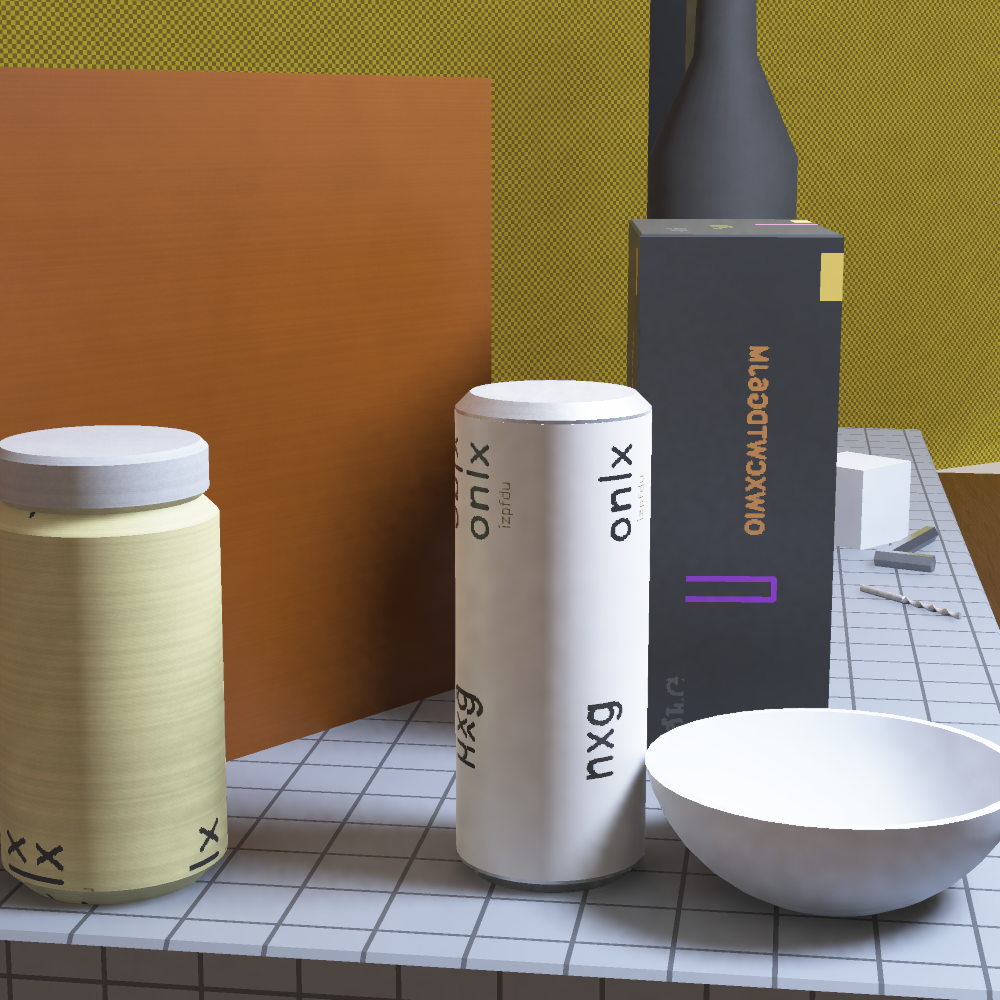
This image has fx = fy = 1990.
| line length the bowl seen at (830, 788) to the hex key seen at (907, 554) | 35.9 centimetres. |
| the hex key seen at (907, 554) z distance from camera | 92.2 centimetres. |
| real distance pixel (327, 670) to the cube seen at (871, 500) | 37.8 centimetres. |
| farther of the cube seen at (871, 500) and pixel (366, 175) | The cube seen at (871, 500). |
